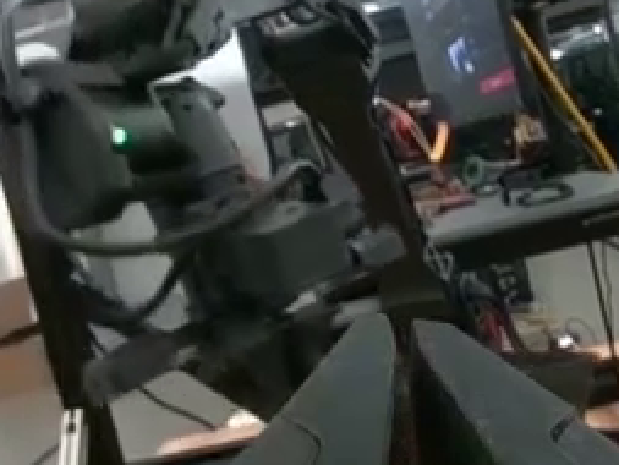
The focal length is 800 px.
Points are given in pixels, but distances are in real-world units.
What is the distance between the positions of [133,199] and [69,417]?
0.512 meters

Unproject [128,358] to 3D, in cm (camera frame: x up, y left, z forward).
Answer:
(-5.6, 8.1, 36.1)

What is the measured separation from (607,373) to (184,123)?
1.775 ft

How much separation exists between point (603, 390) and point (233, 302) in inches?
19.42

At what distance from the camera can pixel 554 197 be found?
1.200 metres

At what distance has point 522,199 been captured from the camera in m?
1.258

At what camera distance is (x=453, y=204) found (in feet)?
4.563

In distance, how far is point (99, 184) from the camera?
33.7 cm

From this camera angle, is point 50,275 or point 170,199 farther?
point 50,275

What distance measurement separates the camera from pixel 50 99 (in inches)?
13.33

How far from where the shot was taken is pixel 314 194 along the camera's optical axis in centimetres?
38.6

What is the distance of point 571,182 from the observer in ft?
4.208

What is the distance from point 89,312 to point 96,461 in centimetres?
15.3

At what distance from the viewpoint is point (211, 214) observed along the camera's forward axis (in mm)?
379

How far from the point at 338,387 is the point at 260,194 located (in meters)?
0.304

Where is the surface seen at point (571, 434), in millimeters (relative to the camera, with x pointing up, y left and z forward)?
(-18, -23, 70)

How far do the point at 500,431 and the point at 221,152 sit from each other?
0.342 m

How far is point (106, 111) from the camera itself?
0.341 m

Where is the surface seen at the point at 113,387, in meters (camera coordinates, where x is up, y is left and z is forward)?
(-0.070, 0.088, 0.363)
